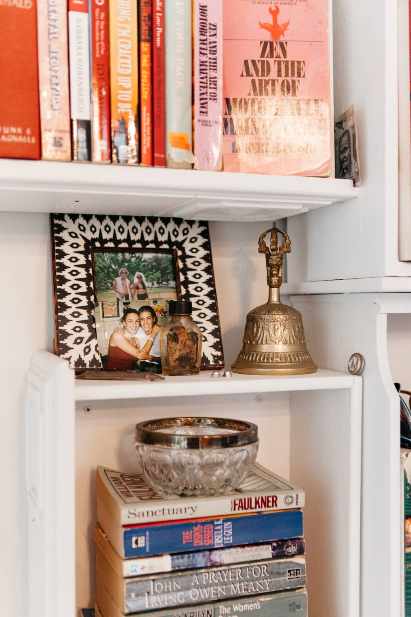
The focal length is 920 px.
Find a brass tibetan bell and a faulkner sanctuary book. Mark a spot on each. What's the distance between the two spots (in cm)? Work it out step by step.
Brass tibetan bell: at (274, 325), depth ≈ 95.2 cm
Faulkner sanctuary book: at (175, 508), depth ≈ 86.8 cm
Gap across the image ≈ 19.8 cm
Depth gap = 95.2 − 86.8 = 8.4 cm
Total distance = √(gap across the image² + depth gap²) = √(19.8² + 8.4²) = 21.5 cm
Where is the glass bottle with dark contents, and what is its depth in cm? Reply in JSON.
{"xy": [181, 342], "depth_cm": 92.3}
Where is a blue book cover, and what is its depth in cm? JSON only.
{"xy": [210, 533], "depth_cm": 87.6}
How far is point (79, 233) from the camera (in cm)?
96.9
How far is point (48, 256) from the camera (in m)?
0.981
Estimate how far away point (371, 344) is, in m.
0.919
